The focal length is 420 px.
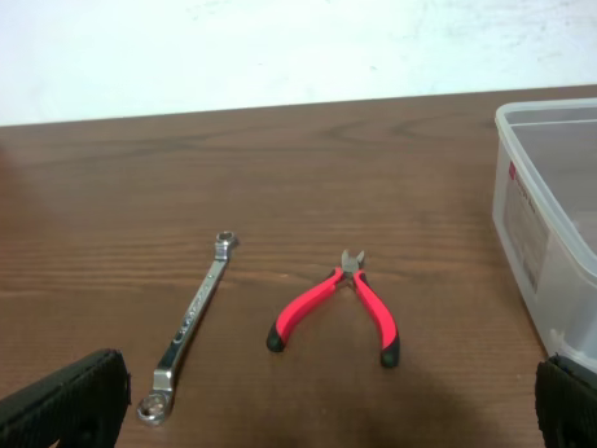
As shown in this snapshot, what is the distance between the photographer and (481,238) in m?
0.345

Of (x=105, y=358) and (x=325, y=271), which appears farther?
(x=325, y=271)

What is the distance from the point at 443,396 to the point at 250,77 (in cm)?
48.7

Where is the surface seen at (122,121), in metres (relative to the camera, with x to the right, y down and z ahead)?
(-0.256, -0.151, 0.637)

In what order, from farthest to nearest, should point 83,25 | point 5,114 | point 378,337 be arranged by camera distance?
point 5,114 > point 83,25 > point 378,337

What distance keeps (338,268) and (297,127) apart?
274 millimetres

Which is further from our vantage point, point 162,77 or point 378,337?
point 162,77

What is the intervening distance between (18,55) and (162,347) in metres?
0.516

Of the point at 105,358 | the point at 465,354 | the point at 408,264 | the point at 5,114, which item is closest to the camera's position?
the point at 105,358

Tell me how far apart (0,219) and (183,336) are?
0.974 feet

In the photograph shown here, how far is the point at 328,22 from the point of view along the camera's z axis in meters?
0.537

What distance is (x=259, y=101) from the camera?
0.611m

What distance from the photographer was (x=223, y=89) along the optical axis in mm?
604

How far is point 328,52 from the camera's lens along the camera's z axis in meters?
0.560

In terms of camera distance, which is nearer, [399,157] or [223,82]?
[399,157]

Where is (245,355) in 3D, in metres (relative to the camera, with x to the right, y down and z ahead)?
(-0.035, 0.089, 0.288)

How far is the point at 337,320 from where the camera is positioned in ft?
0.985

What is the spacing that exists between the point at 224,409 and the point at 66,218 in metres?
0.296

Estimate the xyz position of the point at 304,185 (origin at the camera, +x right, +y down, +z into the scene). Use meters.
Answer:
(0.008, -0.040, 0.441)

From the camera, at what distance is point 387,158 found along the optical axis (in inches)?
18.31

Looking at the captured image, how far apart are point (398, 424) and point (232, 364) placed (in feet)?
0.373

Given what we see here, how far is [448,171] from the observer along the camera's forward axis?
429mm

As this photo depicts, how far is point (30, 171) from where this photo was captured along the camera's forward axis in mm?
543
